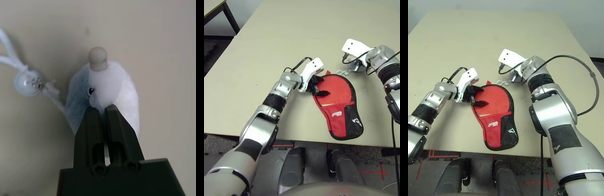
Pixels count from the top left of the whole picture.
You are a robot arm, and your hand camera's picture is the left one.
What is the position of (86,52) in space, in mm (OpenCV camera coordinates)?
(-12, -46, 162)

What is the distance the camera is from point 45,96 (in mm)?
154

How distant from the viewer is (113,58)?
0.584ft

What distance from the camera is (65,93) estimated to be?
0.530 ft

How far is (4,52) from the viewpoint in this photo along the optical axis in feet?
0.429

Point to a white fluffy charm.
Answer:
(114, 86)

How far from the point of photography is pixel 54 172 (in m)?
0.179

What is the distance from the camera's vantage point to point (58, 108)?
0.164 m

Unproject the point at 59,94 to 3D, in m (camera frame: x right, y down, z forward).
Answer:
(-0.038, -0.003, 0.159)

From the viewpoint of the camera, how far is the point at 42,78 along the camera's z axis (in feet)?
0.485

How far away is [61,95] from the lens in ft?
0.526
